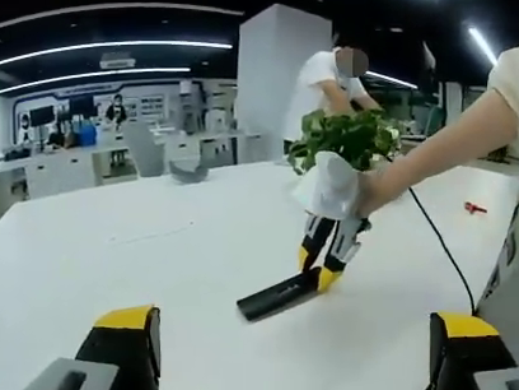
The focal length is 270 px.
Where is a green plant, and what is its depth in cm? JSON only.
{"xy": [358, 137], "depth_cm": 82.5}
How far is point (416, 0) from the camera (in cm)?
249.2
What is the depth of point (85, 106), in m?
3.690
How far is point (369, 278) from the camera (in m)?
0.415
